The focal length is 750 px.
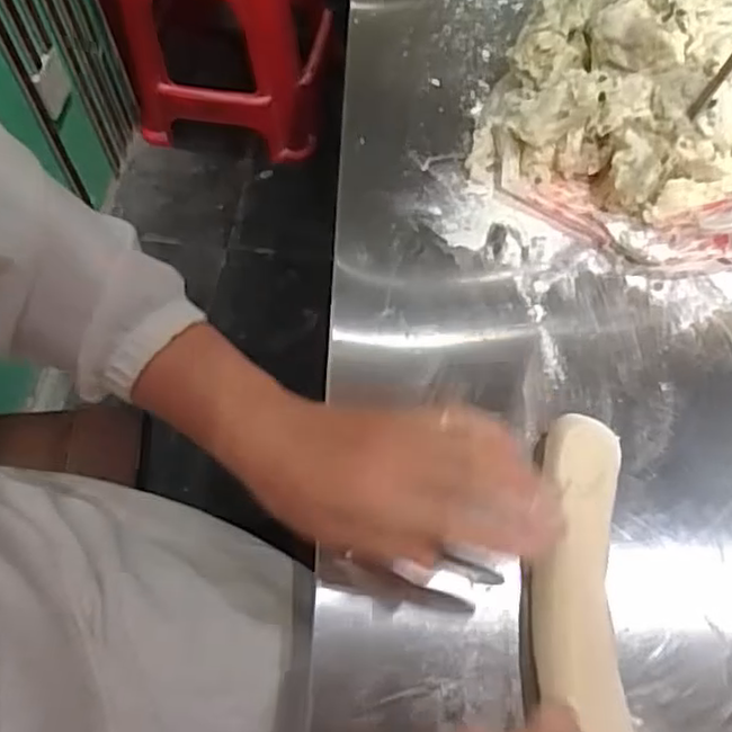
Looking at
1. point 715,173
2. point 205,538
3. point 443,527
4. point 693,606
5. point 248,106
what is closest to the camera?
point 443,527

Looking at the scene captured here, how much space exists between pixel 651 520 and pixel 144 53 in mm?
1395

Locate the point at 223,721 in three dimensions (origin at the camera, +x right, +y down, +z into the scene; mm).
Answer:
(-91, 227, 491)

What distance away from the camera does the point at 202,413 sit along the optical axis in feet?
1.309

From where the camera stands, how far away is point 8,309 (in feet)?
1.243

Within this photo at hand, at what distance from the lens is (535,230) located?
1.802 ft

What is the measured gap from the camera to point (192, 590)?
20.44 inches

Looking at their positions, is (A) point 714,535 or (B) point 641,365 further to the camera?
(B) point 641,365

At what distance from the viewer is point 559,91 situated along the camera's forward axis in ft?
1.716

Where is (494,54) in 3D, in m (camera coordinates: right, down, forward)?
(0.112, -0.270, 0.630)

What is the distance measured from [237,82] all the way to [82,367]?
1195 mm

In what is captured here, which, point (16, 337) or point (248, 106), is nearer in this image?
point (16, 337)

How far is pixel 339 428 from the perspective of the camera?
39.7cm

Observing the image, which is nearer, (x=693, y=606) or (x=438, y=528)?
(x=438, y=528)

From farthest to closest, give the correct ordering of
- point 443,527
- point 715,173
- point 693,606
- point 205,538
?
point 205,538 → point 715,173 → point 693,606 → point 443,527

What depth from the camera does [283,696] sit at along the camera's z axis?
497mm

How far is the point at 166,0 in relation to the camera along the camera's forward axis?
1.361 m

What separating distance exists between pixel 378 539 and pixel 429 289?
0.692 ft

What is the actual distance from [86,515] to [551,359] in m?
0.347

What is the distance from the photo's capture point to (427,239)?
55.0cm

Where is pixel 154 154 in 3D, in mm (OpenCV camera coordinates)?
(-467, -469, 1636)

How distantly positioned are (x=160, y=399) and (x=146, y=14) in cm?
124.6

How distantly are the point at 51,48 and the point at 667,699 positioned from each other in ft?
4.128
